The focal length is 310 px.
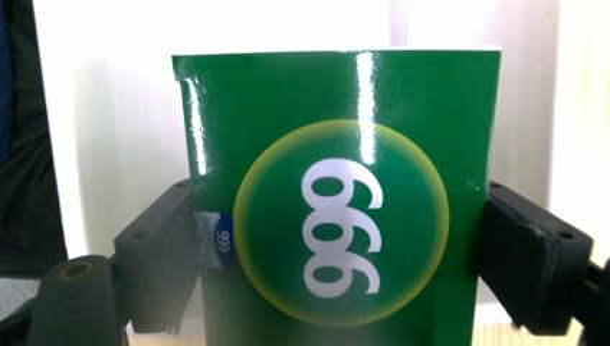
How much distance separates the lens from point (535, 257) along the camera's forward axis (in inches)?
2.52

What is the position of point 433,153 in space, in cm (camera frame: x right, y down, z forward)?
(3.0, -0.4, 7.2)

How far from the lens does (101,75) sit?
224 mm

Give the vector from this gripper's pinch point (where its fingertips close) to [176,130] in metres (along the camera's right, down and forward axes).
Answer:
(-0.103, -0.038, 0.117)

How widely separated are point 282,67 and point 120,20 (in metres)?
0.214

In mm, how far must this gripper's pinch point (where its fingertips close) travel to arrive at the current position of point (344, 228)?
38

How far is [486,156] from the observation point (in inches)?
2.89

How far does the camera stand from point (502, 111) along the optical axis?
0.231 m

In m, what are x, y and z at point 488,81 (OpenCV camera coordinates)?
(0.041, -0.020, 0.069)

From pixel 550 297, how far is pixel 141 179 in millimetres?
243

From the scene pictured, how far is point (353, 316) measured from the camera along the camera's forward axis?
8.0cm

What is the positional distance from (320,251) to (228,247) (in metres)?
0.023

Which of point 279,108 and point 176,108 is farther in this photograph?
point 176,108

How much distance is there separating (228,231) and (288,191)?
0.019 meters

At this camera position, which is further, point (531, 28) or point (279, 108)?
point (531, 28)

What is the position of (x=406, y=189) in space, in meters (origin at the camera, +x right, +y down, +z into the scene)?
(0.024, 0.004, 0.073)

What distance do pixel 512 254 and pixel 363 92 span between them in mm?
50

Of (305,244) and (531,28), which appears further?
(531,28)

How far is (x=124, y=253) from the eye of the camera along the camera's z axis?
63 mm

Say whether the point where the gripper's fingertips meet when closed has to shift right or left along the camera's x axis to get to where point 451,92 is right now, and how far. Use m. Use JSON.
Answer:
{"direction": "right", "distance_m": 0.024}

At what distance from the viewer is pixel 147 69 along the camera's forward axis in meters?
0.224

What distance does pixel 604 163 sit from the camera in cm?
23.6

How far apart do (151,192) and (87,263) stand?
0.184 m

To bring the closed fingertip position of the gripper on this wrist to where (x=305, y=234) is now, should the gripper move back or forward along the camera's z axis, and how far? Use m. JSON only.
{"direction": "back", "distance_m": 0.037}

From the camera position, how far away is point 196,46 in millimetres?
224
